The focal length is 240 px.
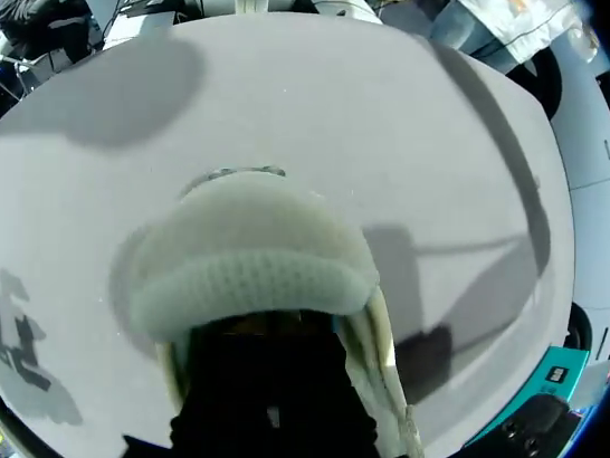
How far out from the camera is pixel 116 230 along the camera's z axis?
12.5cm

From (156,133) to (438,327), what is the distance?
0.28 m

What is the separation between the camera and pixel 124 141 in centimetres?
13.0

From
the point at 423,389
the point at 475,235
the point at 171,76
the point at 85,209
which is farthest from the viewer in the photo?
the point at 475,235

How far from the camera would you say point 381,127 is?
0.18 metres

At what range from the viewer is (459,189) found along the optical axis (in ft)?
0.63

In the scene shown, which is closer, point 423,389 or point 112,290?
point 112,290

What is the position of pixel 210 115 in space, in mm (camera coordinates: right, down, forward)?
(-66, -82, 147)

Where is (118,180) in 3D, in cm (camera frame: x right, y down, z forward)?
(-13.1, -3.5, 12.8)

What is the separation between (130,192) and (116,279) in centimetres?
6.2

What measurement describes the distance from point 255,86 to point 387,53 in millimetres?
156

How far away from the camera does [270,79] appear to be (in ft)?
0.52

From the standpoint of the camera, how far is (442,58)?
0.22m

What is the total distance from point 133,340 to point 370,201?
19.9 cm

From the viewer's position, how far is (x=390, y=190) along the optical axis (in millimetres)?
171

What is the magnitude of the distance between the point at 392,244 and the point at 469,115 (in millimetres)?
208

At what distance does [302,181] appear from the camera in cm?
15.6

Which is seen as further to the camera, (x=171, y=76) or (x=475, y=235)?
(x=475, y=235)

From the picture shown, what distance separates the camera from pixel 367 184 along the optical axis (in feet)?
0.55

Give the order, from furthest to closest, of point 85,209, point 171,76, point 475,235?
point 475,235
point 171,76
point 85,209

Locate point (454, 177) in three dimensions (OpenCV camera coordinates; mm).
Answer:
(144, -48, 191)

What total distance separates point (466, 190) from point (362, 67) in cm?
15.5

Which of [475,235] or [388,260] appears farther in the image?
[475,235]
